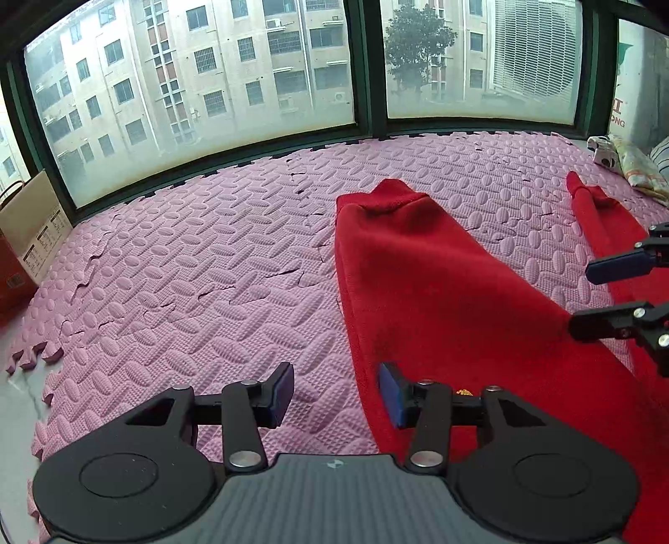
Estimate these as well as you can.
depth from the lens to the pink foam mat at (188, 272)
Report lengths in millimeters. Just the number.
263

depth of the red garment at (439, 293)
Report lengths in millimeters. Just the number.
187

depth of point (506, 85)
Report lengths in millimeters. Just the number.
470

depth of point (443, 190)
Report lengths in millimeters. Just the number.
322

